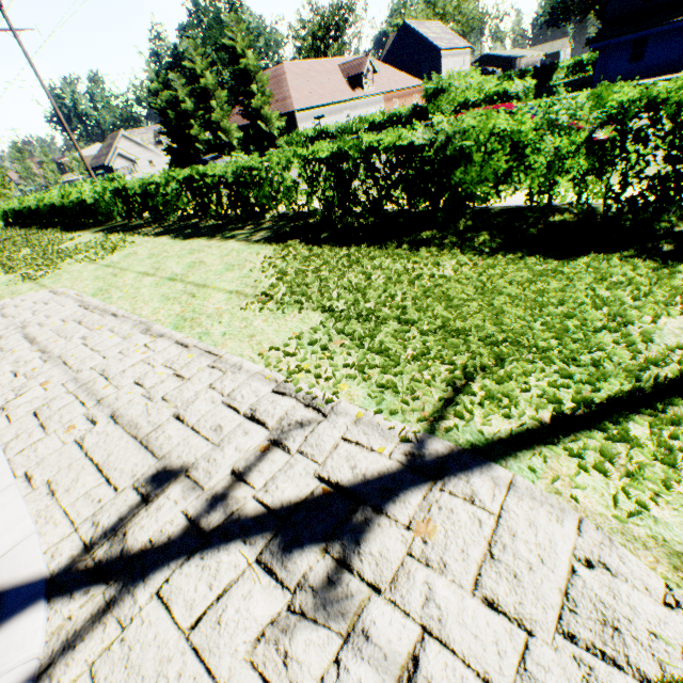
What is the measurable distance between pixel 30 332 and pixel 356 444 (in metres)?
7.39

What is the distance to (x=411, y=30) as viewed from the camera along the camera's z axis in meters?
48.4

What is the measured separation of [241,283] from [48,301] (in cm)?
539

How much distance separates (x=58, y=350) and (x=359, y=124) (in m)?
25.5

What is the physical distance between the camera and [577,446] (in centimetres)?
244

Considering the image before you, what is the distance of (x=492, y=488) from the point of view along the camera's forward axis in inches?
90.8

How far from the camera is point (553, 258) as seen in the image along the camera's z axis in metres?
4.78

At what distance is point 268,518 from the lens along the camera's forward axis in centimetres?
246

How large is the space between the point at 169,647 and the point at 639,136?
741cm

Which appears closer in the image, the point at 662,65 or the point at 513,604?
the point at 513,604

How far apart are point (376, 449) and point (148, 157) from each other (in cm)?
7842

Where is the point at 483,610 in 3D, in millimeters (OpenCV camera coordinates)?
(743, 1406, 1781)

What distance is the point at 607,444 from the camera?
7.78 feet

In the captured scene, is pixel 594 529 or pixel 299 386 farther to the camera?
pixel 299 386

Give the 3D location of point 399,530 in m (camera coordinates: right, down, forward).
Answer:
(0.37, 1.22, 2.20)

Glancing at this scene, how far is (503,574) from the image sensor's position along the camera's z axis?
189cm

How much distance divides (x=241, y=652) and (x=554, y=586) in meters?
1.71

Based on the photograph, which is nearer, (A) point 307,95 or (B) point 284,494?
(B) point 284,494

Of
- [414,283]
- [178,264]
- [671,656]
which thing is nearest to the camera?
[671,656]

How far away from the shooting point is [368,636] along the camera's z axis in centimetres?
179

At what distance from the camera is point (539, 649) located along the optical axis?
5.32 feet

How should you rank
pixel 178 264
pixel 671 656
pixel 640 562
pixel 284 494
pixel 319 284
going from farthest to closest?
pixel 178 264 > pixel 319 284 > pixel 284 494 > pixel 640 562 > pixel 671 656

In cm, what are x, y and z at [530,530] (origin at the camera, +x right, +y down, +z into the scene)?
(113, 113, 204)
